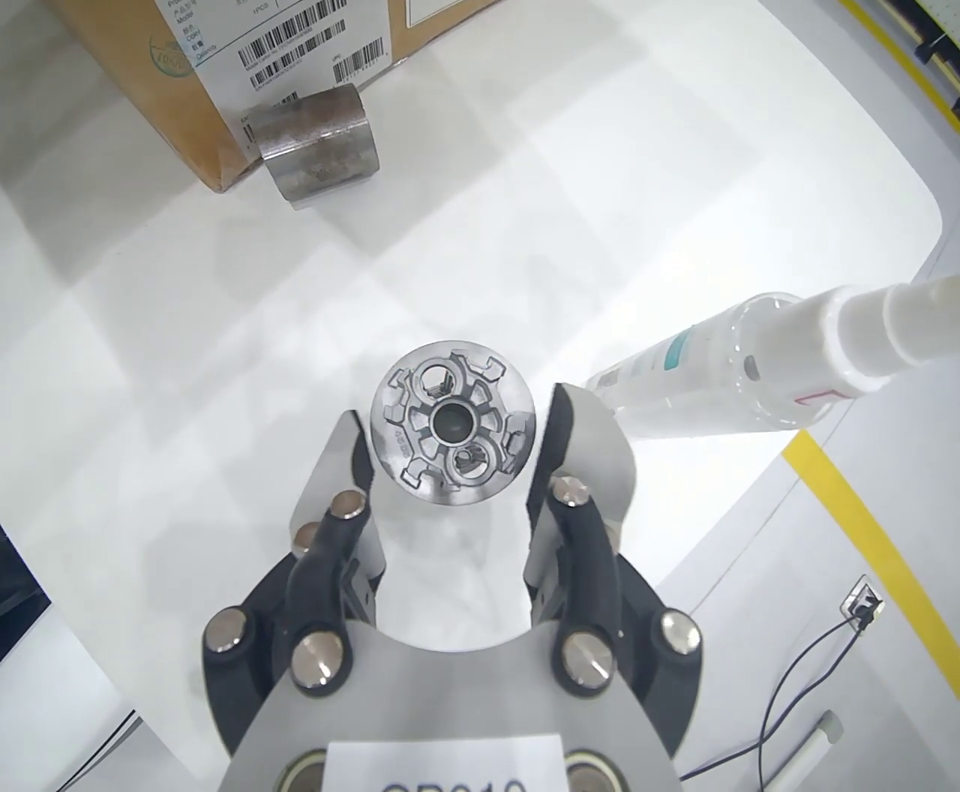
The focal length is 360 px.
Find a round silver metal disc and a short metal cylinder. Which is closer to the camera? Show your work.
Round silver metal disc: at (451, 413), depth ≈ 11.7 cm
Short metal cylinder: at (315, 141), depth ≈ 15.8 cm
Depths: 11.7 < 15.8
Closer to the camera: round silver metal disc
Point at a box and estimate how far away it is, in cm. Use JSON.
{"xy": [195, 64], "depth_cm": 12.9}
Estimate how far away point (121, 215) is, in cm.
18.1
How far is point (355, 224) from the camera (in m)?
0.19
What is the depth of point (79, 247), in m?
0.18
